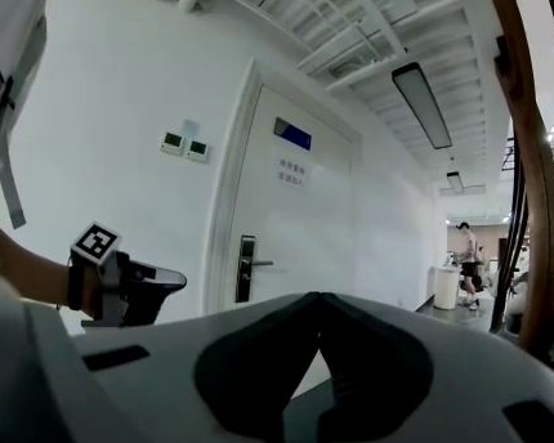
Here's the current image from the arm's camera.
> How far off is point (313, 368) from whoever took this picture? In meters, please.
~1.257 meters.
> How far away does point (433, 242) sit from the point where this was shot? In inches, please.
~121.3 inches.
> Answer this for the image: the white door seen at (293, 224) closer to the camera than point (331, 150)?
Yes.
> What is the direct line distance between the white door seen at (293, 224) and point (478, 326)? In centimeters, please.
~305.9 centimeters.
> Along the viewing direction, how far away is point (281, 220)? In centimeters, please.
~112.0 centimeters.
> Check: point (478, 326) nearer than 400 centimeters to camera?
Yes.
